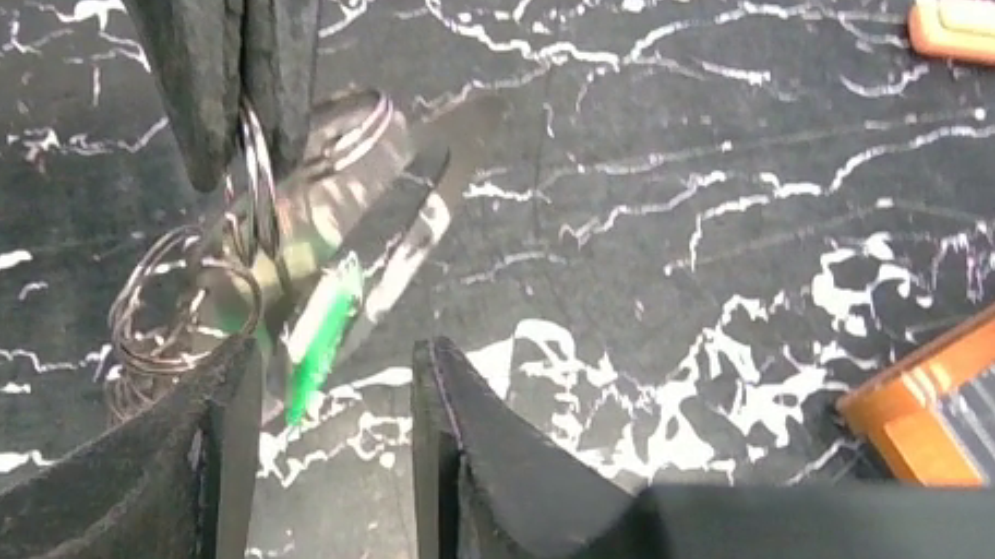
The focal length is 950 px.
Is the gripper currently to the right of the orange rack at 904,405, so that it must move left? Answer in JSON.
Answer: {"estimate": false}
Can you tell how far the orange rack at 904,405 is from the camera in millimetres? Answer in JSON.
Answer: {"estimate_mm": 284}
